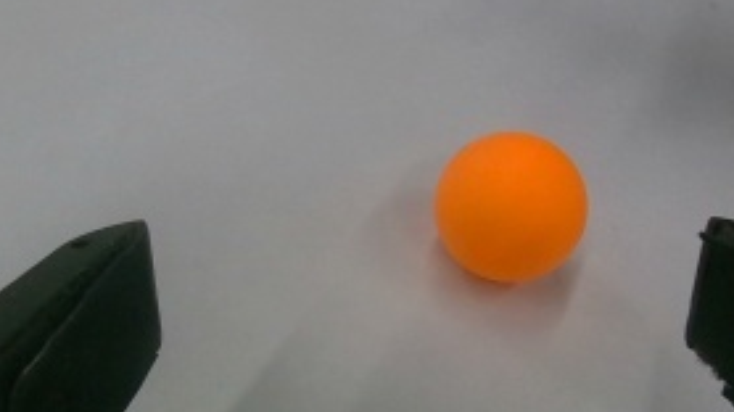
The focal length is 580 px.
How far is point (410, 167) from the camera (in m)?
0.19
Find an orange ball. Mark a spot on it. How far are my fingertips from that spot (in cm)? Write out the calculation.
Where the fingertips would meet: at (413, 244), depth ≈ 11.4 cm
Orange ball: at (510, 199), depth ≈ 13.9 cm
Ahead = object depth − fingertip depth = 13.9 − 11.4 = 2.5 cm
Right of the fingertips ≈ 2.6 cm
Down from the fingertips ≈ -0.9 cm
Distance = √(ahead² + right² + down²) = √(2.5² + 2.6² + (-0.9)²) = 3.7 cm
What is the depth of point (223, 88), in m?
0.21
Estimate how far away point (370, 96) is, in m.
0.22
